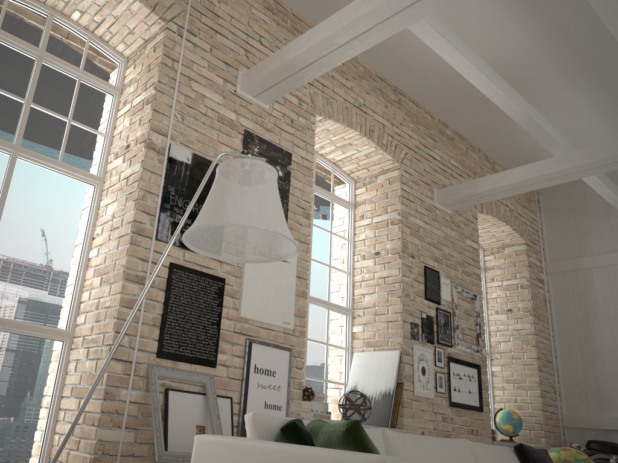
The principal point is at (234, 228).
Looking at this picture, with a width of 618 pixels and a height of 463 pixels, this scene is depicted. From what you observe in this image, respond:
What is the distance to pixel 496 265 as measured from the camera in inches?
326

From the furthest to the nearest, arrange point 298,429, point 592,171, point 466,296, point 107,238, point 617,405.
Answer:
point 617,405
point 466,296
point 592,171
point 107,238
point 298,429

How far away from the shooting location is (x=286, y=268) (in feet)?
15.1

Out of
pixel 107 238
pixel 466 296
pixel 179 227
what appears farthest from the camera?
pixel 466 296

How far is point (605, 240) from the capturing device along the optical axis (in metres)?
7.88

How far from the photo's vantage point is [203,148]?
433cm

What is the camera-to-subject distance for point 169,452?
3311 millimetres

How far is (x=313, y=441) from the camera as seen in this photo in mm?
2237

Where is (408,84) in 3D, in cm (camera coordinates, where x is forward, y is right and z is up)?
(648, 209, 174)

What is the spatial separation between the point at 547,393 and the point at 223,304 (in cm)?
580

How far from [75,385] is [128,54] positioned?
2.85 m

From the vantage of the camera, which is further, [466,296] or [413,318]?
[466,296]

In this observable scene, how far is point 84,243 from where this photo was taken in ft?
13.9

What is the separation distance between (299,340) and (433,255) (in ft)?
8.32

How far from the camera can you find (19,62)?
4.22 meters

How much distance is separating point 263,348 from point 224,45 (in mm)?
2639

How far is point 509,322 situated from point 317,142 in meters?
4.29

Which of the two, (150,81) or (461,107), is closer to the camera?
(150,81)

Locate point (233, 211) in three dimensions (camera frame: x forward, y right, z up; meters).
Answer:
(1.93, -0.01, 0.06)

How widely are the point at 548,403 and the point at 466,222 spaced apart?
283 centimetres

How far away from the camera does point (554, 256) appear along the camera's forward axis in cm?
836

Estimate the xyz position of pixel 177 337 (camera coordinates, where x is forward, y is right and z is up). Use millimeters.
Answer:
(3775, -405, -767)

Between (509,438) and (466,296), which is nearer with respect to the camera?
(466,296)
